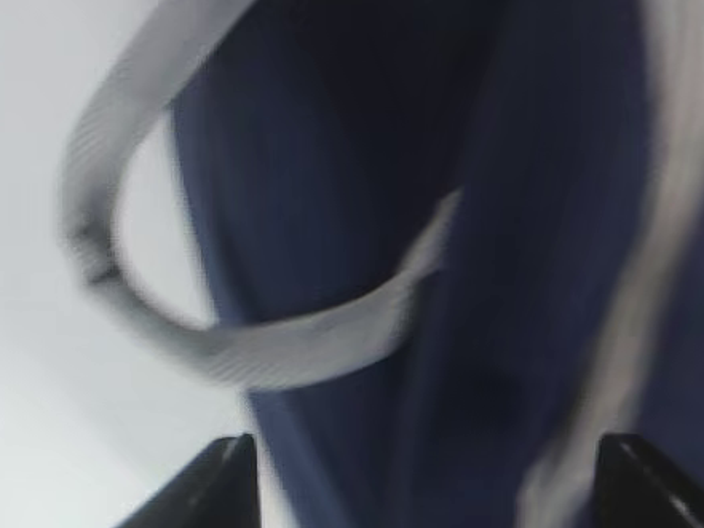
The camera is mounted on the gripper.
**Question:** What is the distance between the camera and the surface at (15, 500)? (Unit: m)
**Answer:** 0.346 m

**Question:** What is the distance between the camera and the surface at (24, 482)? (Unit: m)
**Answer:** 0.347 m

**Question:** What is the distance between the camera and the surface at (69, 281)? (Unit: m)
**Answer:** 0.353 m

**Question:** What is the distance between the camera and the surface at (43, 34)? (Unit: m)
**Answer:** 0.357 m

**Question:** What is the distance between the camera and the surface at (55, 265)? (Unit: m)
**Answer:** 0.353 m

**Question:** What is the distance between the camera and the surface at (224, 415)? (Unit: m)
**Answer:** 0.355 m

